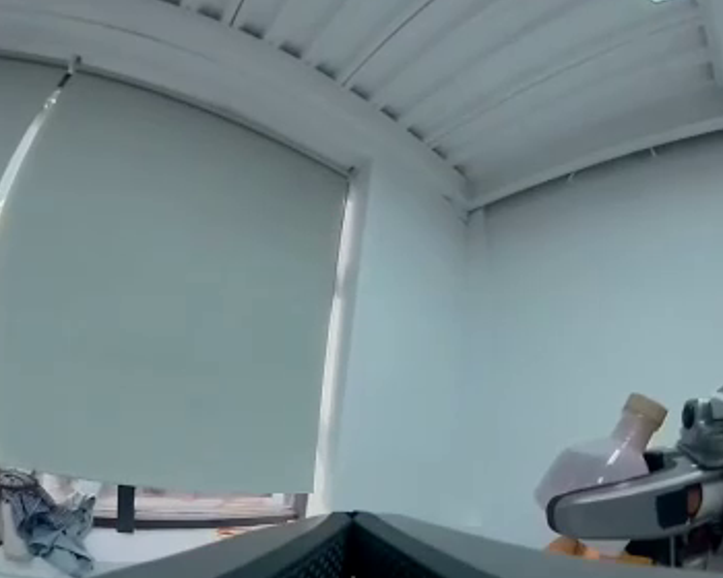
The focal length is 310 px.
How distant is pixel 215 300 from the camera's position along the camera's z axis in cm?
137.8

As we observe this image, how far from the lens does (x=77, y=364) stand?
3.159 ft

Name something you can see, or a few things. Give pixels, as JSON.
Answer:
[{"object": "container", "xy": [624, 455]}]

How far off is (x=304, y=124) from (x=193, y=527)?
226.2 cm

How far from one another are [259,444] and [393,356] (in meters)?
0.867

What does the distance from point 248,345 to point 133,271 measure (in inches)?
24.72

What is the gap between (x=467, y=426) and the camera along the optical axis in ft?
6.371

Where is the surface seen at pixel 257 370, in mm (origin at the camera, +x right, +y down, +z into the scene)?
(-504, 381, 1405)

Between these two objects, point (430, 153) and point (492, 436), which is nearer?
point (492, 436)

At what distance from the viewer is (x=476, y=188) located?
2.404 meters

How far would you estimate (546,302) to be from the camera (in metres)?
1.865

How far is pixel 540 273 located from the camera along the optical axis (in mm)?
1968

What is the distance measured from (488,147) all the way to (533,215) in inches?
22.85

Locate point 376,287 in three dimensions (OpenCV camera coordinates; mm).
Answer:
(87, -8, 1752)

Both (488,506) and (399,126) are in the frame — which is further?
(399,126)

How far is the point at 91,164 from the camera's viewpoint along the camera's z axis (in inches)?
46.03

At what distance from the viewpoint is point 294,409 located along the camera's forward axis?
4.799ft
